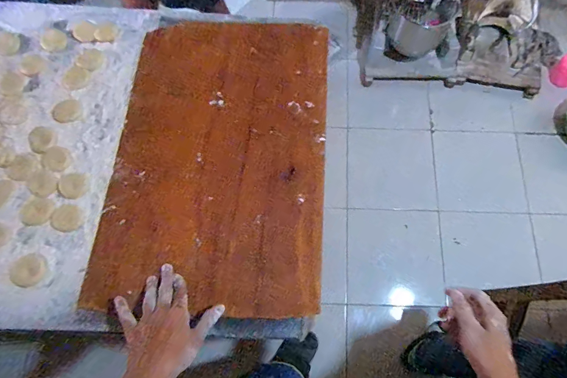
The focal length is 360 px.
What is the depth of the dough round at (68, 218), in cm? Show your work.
Opposite edges: (50, 218), (83, 218)
Actual size ≈ 5.6 cm
Size in pixels = 83 − 50 = 33 px
Distance from the camera = focal length × actual size ÷ size in pixels = 360 × 5.6 ÷ 33 = 61.1 cm
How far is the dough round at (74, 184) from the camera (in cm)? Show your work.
Opposite edges: (57, 186), (87, 186)
Actual size ≈ 5.2 cm
Size in pixels = 87 − 57 = 30 px
Distance from the camera = focal length × actual size ÷ size in pixels = 360 × 5.2 ÷ 30 = 62.4 cm
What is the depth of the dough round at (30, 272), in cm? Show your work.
Opposite edges: (9, 269), (47, 269)
Actual size ≈ 6.2 cm
Size in pixels = 47 − 9 = 38 px
Distance from the camera = focal length × actual size ÷ size in pixels = 360 × 6.2 ÷ 38 = 58.7 cm
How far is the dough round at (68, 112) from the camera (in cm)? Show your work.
Opposite edges: (51, 111), (82, 111)
Actual size ≈ 5.6 cm
Size in pixels = 82 − 51 = 31 px
Distance from the camera = focal length × actual size ÷ size in pixels = 360 × 5.6 ÷ 31 = 65.0 cm
